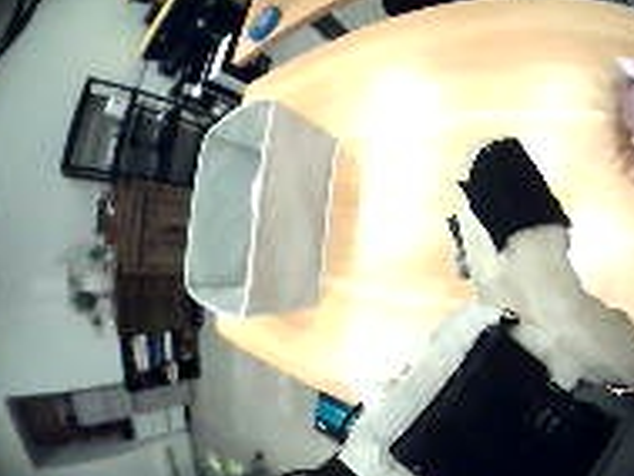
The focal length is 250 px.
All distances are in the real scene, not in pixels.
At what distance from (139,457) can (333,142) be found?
3804 mm

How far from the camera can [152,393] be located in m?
2.118

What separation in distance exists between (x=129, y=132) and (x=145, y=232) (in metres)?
1.069

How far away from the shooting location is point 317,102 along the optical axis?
1.702 ft

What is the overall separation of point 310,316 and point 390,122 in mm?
375

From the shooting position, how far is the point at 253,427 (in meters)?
1.720

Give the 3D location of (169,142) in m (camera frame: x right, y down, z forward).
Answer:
(-1.467, -0.977, 2.268)

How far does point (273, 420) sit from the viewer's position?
5.127 ft

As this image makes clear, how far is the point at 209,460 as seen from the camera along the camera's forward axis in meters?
2.249

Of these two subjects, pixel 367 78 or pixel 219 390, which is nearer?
pixel 367 78

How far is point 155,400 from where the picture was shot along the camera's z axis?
6.993 feet

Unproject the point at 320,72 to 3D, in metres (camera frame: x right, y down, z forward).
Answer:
(0.004, -0.380, 0.525)

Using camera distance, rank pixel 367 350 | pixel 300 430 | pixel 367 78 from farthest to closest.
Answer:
pixel 300 430
pixel 367 78
pixel 367 350

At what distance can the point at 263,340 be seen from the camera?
0.546 m

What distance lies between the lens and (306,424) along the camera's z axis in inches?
53.20

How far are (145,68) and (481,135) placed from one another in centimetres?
324.7

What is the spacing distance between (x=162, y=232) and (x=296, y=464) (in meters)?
2.161

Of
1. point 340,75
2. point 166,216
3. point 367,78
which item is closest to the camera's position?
point 367,78

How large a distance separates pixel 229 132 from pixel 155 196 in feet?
6.394

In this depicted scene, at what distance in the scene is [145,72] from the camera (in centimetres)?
214.1

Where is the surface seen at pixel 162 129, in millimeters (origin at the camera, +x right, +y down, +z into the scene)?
(-1593, -1157, 2306)

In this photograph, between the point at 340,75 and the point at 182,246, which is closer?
the point at 340,75
